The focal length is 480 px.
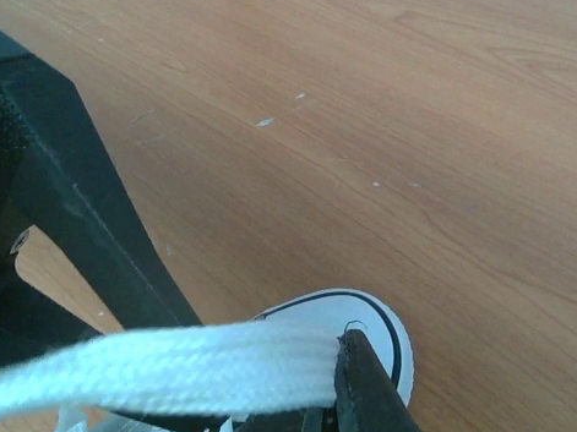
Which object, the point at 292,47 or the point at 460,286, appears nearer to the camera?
the point at 460,286

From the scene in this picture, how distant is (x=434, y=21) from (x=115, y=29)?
11.80 inches

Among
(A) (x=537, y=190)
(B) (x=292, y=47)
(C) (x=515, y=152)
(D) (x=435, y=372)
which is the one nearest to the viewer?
(D) (x=435, y=372)

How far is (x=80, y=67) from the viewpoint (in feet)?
1.397

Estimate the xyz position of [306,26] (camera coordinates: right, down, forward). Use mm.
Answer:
(17, -175, 431)

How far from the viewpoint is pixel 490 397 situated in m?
0.226

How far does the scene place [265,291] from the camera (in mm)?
274

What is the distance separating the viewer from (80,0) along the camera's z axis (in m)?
0.501

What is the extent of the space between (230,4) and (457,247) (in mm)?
337

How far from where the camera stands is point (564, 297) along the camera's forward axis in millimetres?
249

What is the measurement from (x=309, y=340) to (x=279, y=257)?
0.205 m

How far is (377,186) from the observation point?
30.9 cm

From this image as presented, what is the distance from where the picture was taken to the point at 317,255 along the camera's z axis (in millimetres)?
284

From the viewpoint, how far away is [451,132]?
1.085 ft

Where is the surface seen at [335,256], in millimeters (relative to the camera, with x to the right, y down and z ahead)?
(28, 23, 282)

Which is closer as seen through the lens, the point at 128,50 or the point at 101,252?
the point at 101,252

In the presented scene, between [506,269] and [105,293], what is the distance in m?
0.230

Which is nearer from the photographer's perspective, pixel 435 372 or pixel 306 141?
pixel 435 372

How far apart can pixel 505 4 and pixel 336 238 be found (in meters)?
0.304

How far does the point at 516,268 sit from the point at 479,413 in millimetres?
84

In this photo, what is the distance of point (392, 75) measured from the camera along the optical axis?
376 mm

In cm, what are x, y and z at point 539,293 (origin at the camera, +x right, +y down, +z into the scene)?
(13.7, 4.2, 25.3)

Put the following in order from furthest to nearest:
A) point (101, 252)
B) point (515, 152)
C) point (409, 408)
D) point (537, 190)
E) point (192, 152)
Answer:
1. point (192, 152)
2. point (515, 152)
3. point (537, 190)
4. point (101, 252)
5. point (409, 408)
